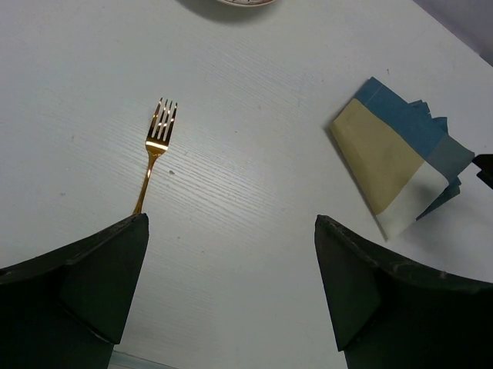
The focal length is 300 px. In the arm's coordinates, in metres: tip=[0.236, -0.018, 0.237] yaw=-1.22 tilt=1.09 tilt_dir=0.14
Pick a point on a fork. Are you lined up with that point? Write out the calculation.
Fork: pixel (154, 149)
Where the gripper would land if it went straight down: (164, 229)
Gap right in the image: about -0.016 m
Gap up in the image: about 0.095 m
Image right, in the arm's axes = (cos(yaw), sin(yaw)) = (cos(-1.22), sin(-1.22)) = (0.344, -0.939)
Image up, in the arm's axes = (-sin(yaw), cos(yaw)) = (0.939, 0.344)
Move = gap right * image right + gap up * image up = -0.016 * (0.344, -0.939) + 0.095 * (0.939, 0.344) = (0.084, 0.048) m
New position = tip + move = (0.236, -0.018) + (0.084, 0.048) = (0.320, 0.030) m
Distance to move = sqrt(0.084^2 + 0.048^2) = 0.097 m
Lined up (within 0.02 m)? 0.097 >= 0.02, so no
